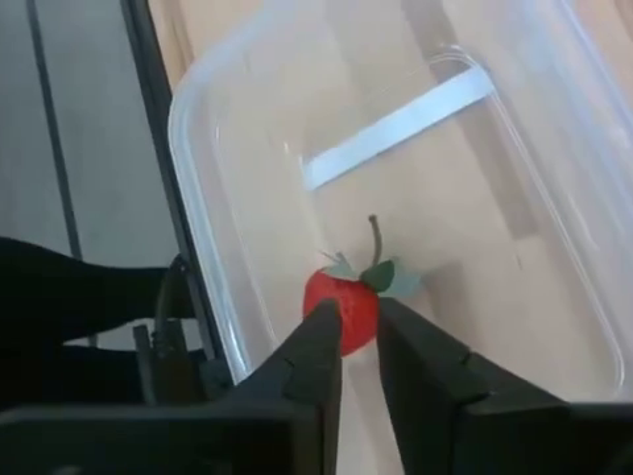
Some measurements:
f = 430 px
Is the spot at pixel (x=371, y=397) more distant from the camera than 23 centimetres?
no
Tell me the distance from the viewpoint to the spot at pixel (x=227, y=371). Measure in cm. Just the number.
19.7
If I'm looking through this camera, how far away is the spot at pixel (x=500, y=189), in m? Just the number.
0.143
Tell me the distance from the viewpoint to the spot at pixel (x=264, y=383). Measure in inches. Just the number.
2.5
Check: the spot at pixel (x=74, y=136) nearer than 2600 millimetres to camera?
yes
